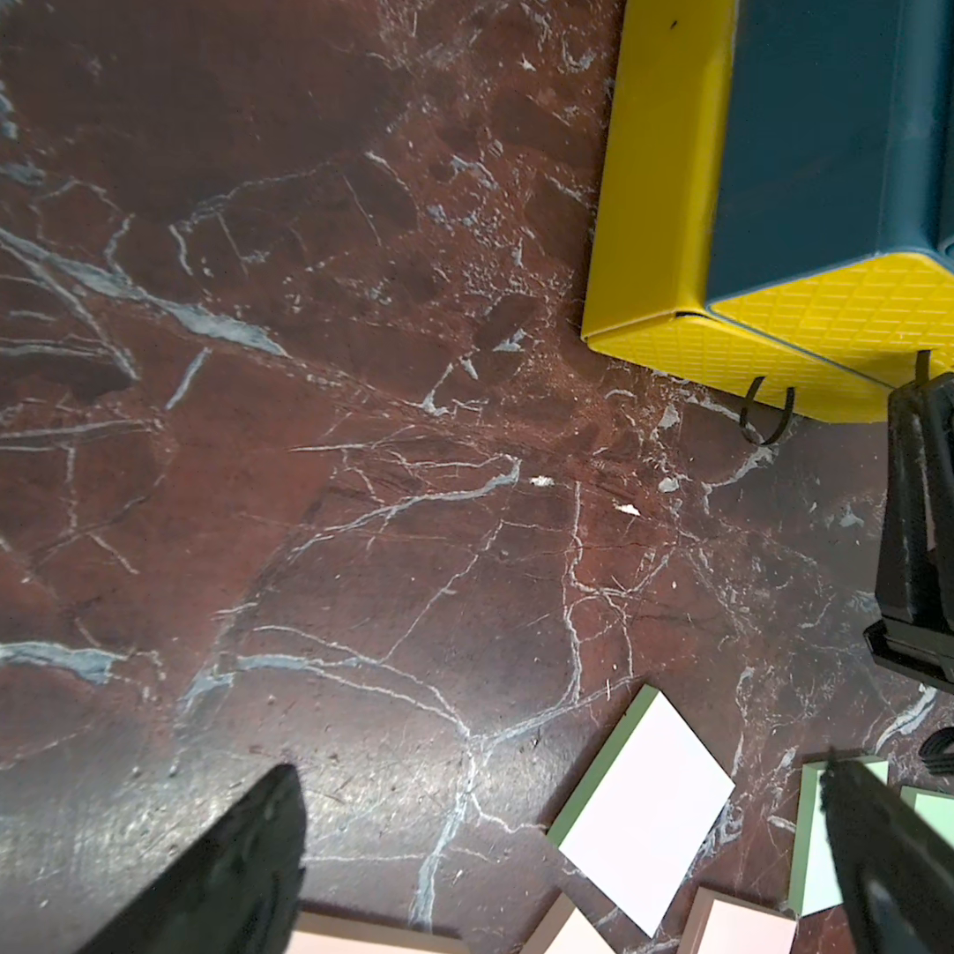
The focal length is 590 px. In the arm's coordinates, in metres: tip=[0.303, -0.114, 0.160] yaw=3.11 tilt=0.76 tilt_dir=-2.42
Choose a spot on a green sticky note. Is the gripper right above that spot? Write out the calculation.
Green sticky note: pixel (816, 891)
Spot straight below the gripper: (338, 608)
Error right in the picture ~ 0.269 m
Error up in the picture ~ -0.189 m
Picture right, in the arm's axes = (cos(yaw), sin(yaw)) = (cos(3.11), sin(3.11)) = (-1.000, 0.032)
Picture up, in the arm's axes = (-sin(yaw), cos(yaw)) = (-0.032, -1.000)
Move = error right * picture right + error up * picture up = 0.269 * (-1.000, 0.032) + (-0.189) * (-0.032, -1.000) = (-0.263, 0.198) m
Target = tip + move = (0.303, -0.114) + (-0.263, 0.198) = (0.040, 0.084) m
Length of the move = sqrt((-0.263)**2 + 0.198**2) = 0.329 m
Lined up (within 0.02 m)? 0.329 >= 0.02, so no
